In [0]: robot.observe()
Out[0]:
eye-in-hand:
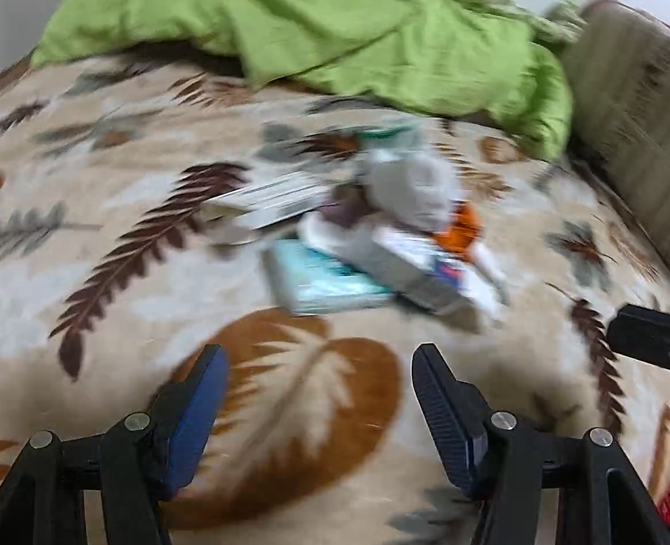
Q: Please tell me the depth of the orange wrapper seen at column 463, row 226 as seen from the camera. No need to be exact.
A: 0.26 metres
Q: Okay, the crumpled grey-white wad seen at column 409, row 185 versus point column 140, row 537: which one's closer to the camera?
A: Point column 140, row 537
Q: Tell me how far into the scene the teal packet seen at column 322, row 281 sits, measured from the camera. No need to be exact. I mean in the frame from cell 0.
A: 0.22 metres
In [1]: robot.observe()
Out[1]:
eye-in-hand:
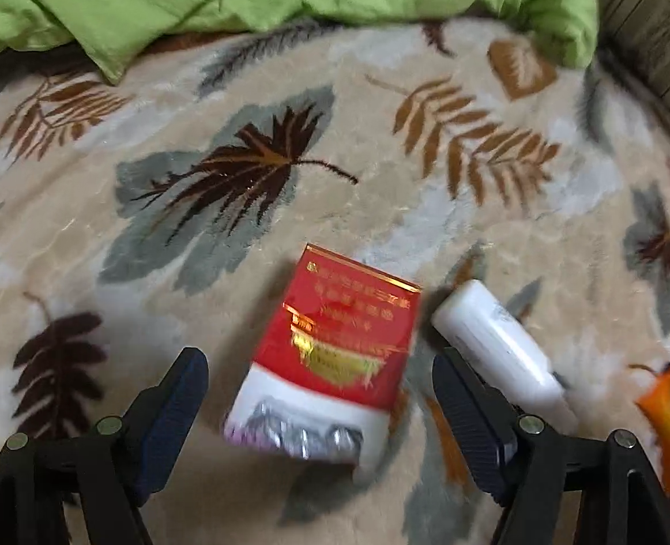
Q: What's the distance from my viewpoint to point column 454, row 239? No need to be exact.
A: 0.19 metres
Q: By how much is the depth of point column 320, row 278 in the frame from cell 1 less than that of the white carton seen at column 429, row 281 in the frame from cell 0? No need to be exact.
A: 0.08 metres
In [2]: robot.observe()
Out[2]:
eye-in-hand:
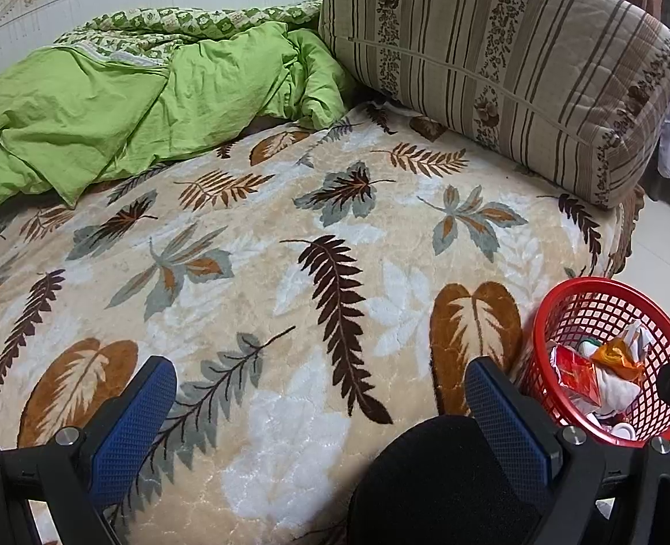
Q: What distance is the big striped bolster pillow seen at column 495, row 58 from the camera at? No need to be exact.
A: 0.46 metres
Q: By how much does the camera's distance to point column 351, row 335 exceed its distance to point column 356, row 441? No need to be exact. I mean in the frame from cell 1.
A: 0.02 metres
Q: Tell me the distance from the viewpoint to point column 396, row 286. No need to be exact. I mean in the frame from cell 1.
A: 0.15 metres
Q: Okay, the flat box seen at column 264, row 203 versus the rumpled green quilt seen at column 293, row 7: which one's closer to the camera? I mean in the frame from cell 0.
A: The flat box
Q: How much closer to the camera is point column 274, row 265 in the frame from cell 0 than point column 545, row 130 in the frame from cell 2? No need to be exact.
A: 0.20 metres
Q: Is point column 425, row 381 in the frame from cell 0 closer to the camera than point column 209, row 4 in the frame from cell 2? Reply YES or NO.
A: YES
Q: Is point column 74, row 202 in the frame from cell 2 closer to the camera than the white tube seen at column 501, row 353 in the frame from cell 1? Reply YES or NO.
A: NO
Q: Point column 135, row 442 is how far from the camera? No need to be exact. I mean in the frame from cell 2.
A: 0.08 metres
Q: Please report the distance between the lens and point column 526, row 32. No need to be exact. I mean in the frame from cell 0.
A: 0.57 metres
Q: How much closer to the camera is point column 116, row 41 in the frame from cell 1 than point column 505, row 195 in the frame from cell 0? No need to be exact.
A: 0.21 metres
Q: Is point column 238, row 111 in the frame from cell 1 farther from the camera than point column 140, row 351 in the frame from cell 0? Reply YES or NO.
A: YES
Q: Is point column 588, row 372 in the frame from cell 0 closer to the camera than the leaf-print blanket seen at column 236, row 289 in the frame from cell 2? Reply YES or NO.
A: YES
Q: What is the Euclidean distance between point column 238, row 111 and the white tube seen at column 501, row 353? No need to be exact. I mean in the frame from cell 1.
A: 0.22 metres
